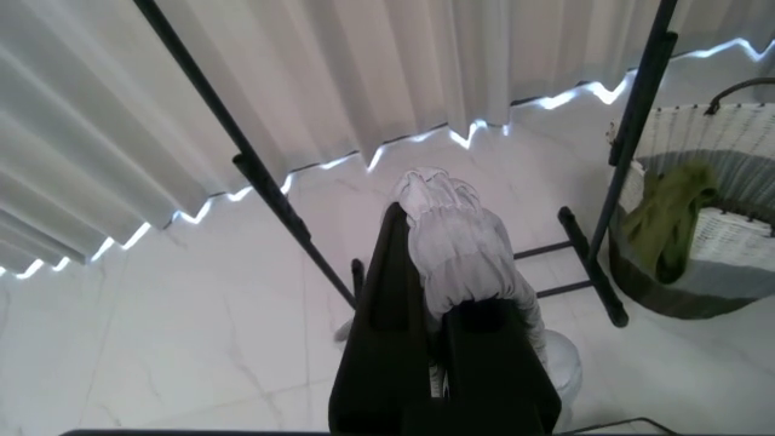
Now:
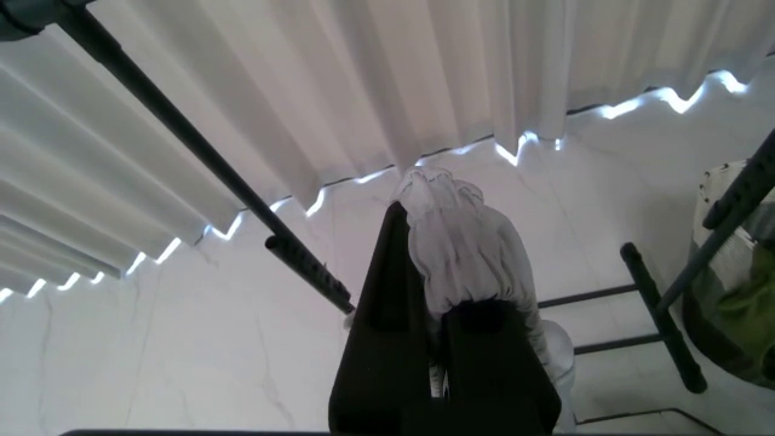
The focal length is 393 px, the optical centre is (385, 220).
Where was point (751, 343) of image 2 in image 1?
[646, 253]
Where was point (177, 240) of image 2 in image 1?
[146, 225]
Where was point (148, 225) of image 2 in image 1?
[121, 210]
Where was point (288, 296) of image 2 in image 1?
[256, 270]
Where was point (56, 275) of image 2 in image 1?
[18, 262]
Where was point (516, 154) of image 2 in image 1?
[468, 139]
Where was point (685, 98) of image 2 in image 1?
[611, 90]
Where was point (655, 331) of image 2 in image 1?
[587, 278]
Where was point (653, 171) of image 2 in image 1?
[585, 149]
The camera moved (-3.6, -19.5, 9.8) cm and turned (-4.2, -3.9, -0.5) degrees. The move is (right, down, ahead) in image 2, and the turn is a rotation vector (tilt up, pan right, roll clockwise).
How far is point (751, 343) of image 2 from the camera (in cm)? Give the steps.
In image 1: (646, 253)
Lens distortion: small
Corrected for the turn = (646, 253) rotated by (4.2, 3.9, 0.5) degrees = (685, 228)
Disparity in y = 228 - 343 = -115 px
Pixels from centre = 228 - 220 = 8 px
Depth = (focal length * move down - pixels from centre * move ahead) / disparity = (393 * (-19.5) - 8 * 9.8) / (-115) = (-7663.5 - 78.4) / (-115) = -7741.9 / (-115) = 67.3 cm
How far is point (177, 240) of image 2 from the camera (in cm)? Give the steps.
In image 1: (146, 225)
Lens distortion: small
Corrected for the turn = (146, 225) rotated by (4.2, 3.9, 0.5) degrees = (181, 195)
Disparity in y = 195 - 240 = -45 px
Pixels from centre = 195 - 220 = -25 px
Depth = (focal length * move down - pixels from centre * move ahead) / disparity = (393 * (-19.5) - (-25) * 9.8) / (-45) = (-7663.5 - (-245)) / (-45) = -7418.5 / (-45) = 164.9 cm
